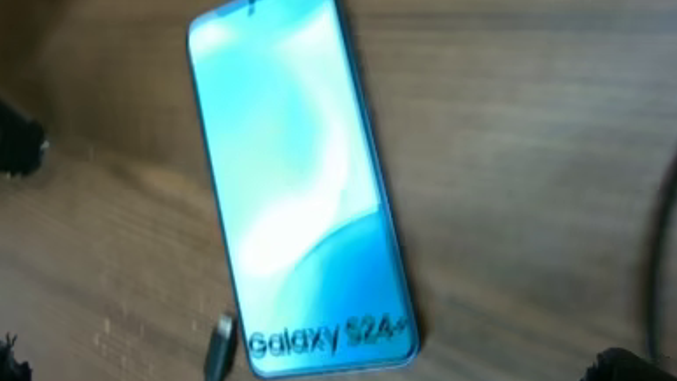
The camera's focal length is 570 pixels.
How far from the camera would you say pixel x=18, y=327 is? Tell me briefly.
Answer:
Pixel x=18, y=327 has a depth from the camera of 0.310 m.
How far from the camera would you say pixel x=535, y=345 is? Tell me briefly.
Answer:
Pixel x=535, y=345 has a depth from the camera of 0.204 m.
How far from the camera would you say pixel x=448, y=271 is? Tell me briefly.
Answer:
Pixel x=448, y=271 has a depth from the camera of 0.216 m.
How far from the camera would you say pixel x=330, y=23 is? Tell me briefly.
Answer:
Pixel x=330, y=23 has a depth from the camera of 0.224 m.
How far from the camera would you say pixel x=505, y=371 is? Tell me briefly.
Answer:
Pixel x=505, y=371 has a depth from the camera of 0.209 m.
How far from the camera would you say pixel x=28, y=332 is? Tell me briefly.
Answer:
Pixel x=28, y=332 has a depth from the camera of 0.307 m.
